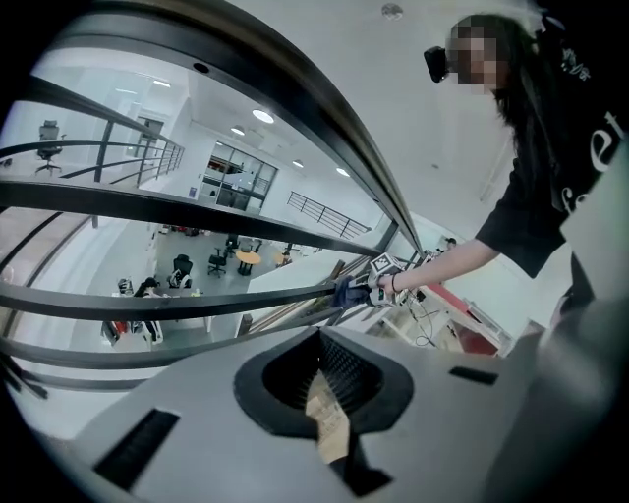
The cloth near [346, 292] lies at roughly 21.4 in from the camera.
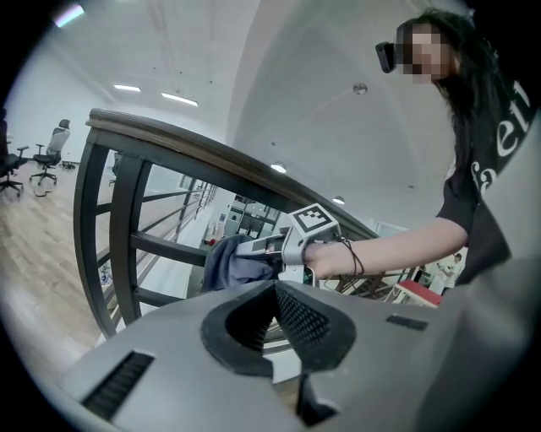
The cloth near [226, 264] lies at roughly 9.2 in from the camera.
